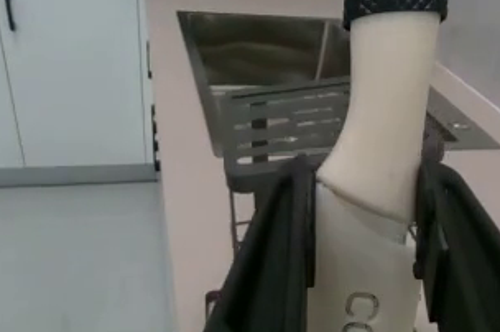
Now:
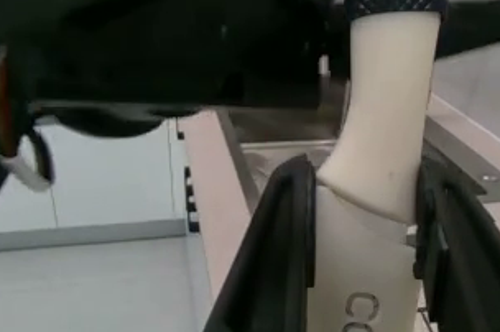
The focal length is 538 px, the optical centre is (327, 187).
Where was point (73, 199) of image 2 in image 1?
[40, 139]
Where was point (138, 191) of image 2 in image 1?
[109, 133]
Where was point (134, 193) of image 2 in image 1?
[104, 135]
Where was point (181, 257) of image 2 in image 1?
[151, 202]
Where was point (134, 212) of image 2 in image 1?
[104, 155]
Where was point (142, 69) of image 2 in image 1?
moved
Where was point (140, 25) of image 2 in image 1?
moved
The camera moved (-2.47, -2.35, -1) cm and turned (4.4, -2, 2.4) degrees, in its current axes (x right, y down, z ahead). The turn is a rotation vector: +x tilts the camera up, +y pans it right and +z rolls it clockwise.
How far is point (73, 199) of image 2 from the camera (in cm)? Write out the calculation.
Same point in image 1: (40, 139)
Lens distortion: small
Without the rotation = (40, 139) rotated by (-4.4, 2, -2.4) degrees = (64, 192)
Disparity in x = 64 - 73 = -9 px, too small to triangulate
Estimated depth ≈ 169.3 cm
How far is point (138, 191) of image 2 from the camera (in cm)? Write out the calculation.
Same point in image 1: (109, 133)
Lens distortion: small
Without the rotation = (109, 133) rotated by (-4.4, 2, -2.4) degrees = (130, 184)
Disparity in x = 130 - 138 = -8 px, too small to triangulate
Estimated depth ≈ 173.6 cm
